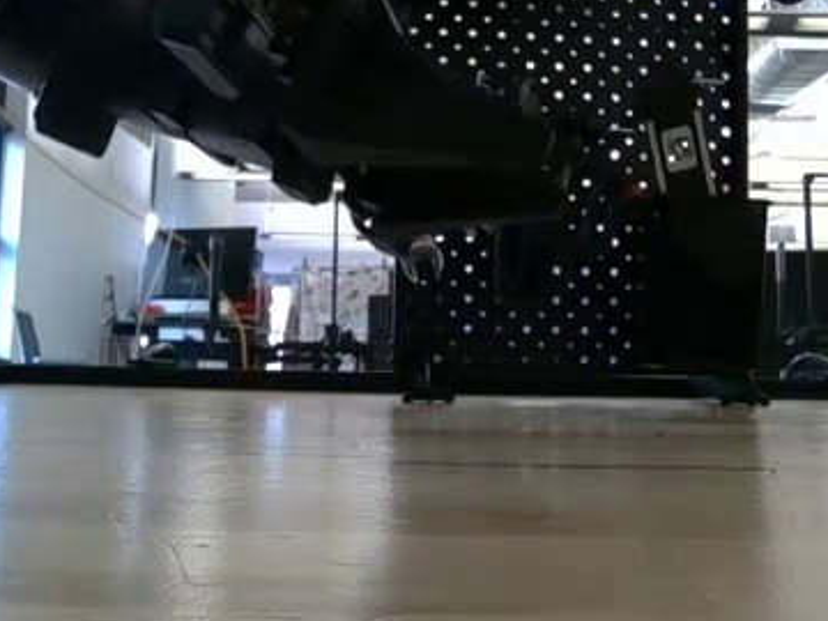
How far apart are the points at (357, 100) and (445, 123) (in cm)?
3.1
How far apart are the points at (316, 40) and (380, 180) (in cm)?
8.8
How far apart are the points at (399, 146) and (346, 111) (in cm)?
2.0
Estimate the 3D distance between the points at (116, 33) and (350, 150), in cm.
12.2
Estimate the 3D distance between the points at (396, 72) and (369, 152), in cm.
2.8
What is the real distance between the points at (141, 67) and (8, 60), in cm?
7.9
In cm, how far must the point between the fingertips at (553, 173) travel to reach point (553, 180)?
2.1
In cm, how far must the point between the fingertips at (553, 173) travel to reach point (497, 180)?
3.3
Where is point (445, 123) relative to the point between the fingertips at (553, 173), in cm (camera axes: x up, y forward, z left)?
1.3, -2.0, 3.6
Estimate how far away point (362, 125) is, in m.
0.23
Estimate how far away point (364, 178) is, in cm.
30.7
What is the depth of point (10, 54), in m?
0.31
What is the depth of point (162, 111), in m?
0.28
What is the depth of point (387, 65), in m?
0.24
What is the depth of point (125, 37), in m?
0.28
